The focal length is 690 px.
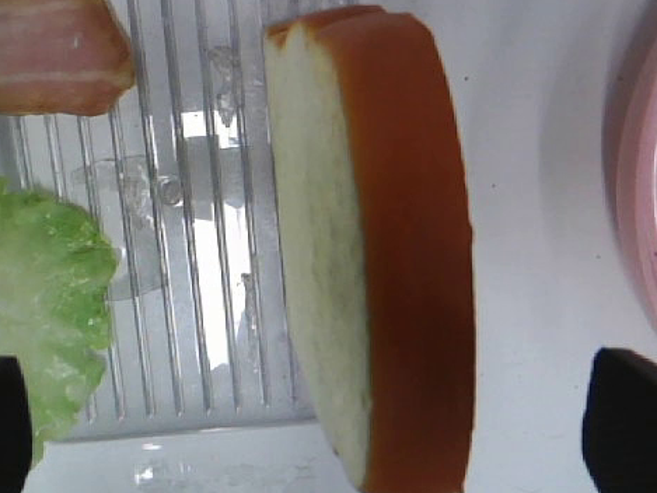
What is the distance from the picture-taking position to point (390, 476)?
125mm

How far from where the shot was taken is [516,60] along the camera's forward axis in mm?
244

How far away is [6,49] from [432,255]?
180mm

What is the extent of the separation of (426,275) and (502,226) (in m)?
0.153

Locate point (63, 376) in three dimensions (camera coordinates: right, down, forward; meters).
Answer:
(-0.094, 0.046, 0.247)

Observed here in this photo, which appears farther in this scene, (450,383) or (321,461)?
(321,461)

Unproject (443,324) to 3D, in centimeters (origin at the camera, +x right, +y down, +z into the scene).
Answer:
(1.9, 1.3, 11.3)

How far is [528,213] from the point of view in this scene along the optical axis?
0.838 feet

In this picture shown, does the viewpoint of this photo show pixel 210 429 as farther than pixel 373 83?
Yes

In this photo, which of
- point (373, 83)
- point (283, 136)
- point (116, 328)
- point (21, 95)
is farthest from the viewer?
point (116, 328)

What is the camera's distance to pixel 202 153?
0.798ft

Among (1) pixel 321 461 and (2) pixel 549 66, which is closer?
(2) pixel 549 66

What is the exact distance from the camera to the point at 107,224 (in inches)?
9.71

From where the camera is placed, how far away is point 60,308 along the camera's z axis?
0.799 ft

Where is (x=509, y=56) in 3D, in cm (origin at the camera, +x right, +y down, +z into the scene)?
(6.3, -6.7, 24.3)

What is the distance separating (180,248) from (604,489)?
17.0 cm

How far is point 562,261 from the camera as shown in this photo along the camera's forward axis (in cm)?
26.0

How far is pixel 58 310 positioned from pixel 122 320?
23 millimetres

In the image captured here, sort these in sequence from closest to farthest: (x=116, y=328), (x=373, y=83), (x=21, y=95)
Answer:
(x=373, y=83)
(x=21, y=95)
(x=116, y=328)

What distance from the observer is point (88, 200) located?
24.4 centimetres

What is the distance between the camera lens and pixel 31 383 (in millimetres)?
238

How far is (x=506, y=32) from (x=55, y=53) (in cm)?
15.5
